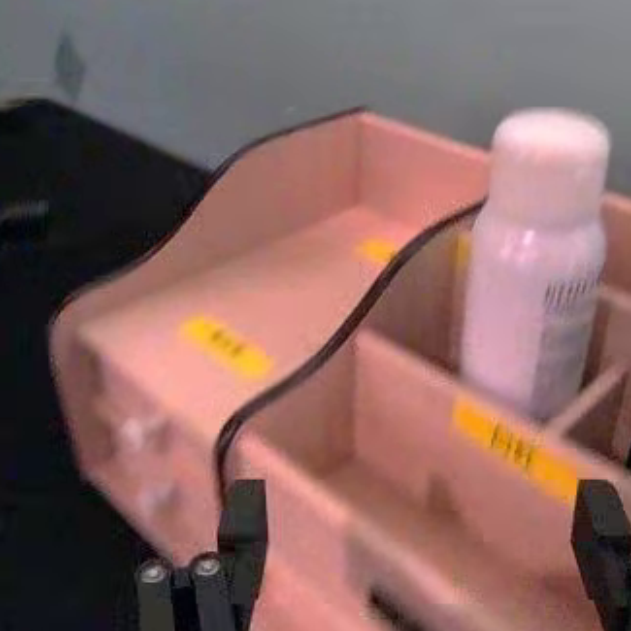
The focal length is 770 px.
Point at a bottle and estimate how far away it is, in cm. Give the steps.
Location: (538, 237)
Opposite edges: (512, 404), (561, 109)
Apparent size = √((561 − 512)² + (404 − 109)²) = 299 px
Real size ≈ 9.9 cm
Depth = focal length × real size / apparent size = 770 × 9.9 / 299 = 25.5 cm
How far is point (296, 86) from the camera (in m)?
0.571
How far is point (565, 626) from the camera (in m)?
0.252
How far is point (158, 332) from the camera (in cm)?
31.9
